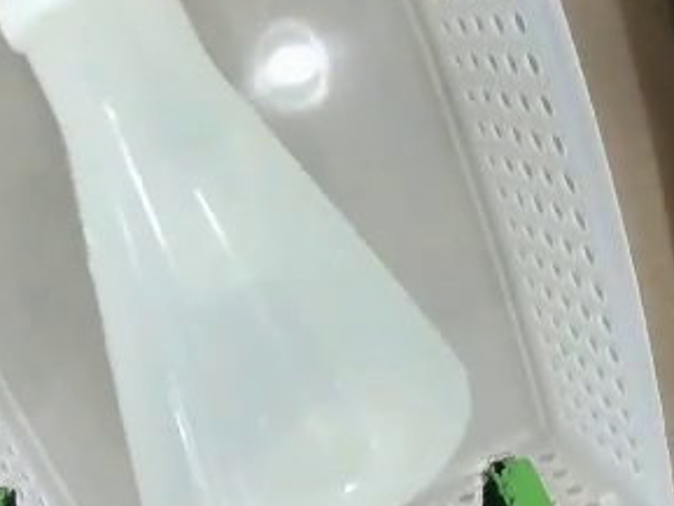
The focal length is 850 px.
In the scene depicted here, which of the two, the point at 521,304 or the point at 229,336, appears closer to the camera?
the point at 229,336

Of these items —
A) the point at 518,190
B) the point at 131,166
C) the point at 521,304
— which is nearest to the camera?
the point at 131,166

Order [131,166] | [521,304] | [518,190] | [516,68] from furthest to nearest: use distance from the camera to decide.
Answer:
[521,304]
[518,190]
[516,68]
[131,166]

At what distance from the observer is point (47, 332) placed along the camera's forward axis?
271 millimetres

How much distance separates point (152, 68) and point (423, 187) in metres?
0.116

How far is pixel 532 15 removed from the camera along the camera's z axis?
0.702ft

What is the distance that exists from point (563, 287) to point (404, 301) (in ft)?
0.235

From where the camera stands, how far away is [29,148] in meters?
0.254

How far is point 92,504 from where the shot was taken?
0.290 meters

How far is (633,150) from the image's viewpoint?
12.30 inches

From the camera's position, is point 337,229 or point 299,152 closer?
point 337,229

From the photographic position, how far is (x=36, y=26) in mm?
200

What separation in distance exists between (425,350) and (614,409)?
8.6 cm

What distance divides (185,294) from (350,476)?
0.210ft

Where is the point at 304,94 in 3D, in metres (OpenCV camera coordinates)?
(-0.010, -0.052, 0.273)

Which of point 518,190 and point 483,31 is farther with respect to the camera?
point 518,190

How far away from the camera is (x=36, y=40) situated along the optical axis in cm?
20.2

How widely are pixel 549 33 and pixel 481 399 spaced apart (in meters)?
0.157

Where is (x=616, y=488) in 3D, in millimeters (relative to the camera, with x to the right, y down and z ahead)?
(103, 84, 288)

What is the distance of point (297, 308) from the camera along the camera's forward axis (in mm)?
212

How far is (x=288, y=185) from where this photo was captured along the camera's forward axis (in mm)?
221

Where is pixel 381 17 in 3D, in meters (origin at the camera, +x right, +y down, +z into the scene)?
(0.016, -0.078, 0.273)

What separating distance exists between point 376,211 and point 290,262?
0.268ft
